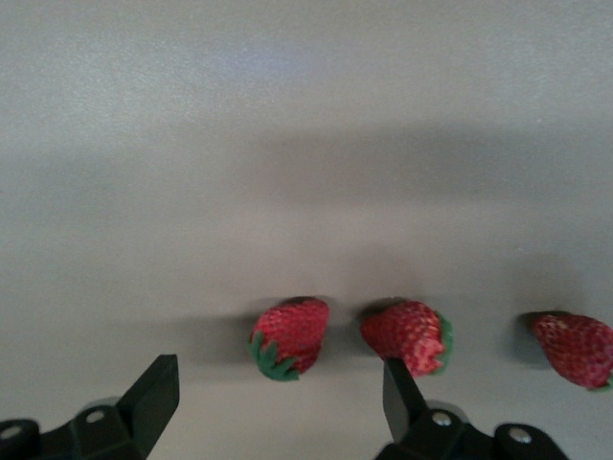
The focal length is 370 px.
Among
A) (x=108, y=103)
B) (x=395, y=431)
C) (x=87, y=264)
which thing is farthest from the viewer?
(x=87, y=264)

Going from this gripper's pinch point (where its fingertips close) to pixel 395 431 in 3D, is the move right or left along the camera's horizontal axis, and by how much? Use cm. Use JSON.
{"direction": "right", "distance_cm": 4.1}

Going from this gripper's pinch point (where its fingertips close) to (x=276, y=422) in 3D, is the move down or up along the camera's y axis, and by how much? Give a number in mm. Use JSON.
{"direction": "down", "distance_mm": 42}

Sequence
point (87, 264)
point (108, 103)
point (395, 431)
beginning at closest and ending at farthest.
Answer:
point (395, 431) < point (108, 103) < point (87, 264)

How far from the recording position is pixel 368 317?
0.574 feet

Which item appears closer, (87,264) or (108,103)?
(108,103)

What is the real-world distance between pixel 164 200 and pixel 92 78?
5.6 cm

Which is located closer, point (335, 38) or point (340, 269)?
point (335, 38)

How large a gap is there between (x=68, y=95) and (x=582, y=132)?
211 mm

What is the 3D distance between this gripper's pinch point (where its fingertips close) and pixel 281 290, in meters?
0.034

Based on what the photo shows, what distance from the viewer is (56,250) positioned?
16.9 centimetres

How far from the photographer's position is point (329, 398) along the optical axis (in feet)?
0.627

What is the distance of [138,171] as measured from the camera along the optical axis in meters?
0.158

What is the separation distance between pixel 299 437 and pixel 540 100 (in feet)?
0.649

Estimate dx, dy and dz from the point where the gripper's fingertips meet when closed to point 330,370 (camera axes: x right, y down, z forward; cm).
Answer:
(2.2, 1.0, 2.3)

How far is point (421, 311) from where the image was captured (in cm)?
16.3

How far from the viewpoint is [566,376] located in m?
0.163

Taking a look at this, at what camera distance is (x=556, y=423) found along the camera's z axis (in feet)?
0.636

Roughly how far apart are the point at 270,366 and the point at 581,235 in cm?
14.9

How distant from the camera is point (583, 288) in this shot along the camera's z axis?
0.172 m

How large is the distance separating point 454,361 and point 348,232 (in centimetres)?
8.7

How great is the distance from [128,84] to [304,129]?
0.239 ft

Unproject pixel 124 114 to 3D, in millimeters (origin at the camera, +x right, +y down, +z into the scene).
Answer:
(-76, -48, 151)

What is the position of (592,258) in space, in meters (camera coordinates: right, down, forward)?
(0.129, 0.012, 0.167)

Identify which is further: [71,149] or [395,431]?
[71,149]

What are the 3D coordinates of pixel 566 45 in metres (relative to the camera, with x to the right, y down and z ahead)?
(0.099, -0.072, 0.142)

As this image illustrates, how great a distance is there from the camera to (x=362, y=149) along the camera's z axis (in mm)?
154
